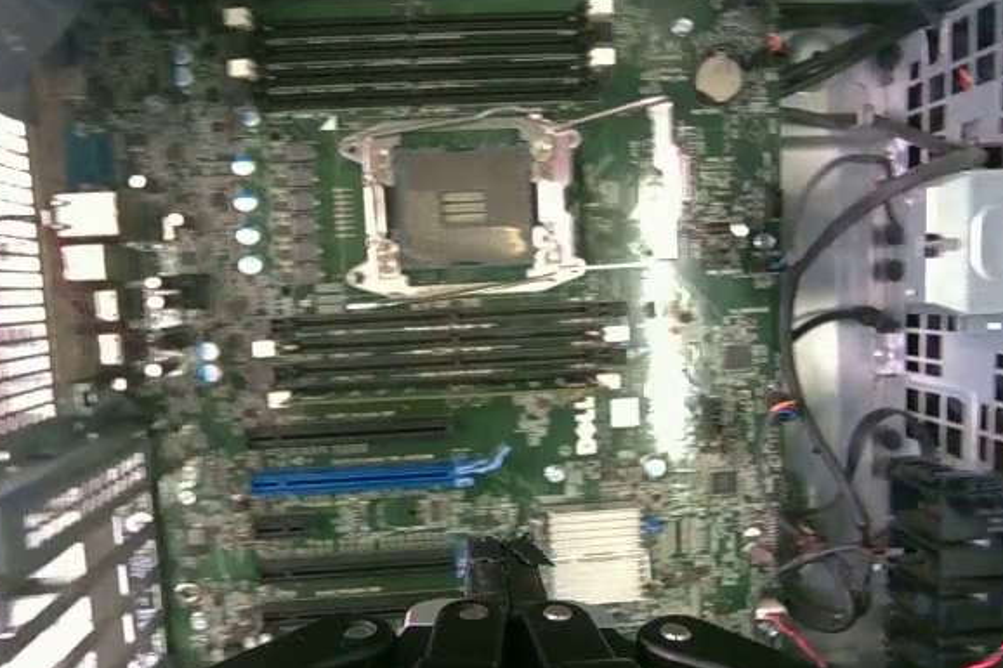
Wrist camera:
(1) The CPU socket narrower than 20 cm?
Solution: yes
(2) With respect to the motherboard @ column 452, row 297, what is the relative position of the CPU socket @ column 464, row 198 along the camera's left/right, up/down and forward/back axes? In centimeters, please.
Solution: 0.5 cm to the right; 4.2 cm up; 0.4 cm back
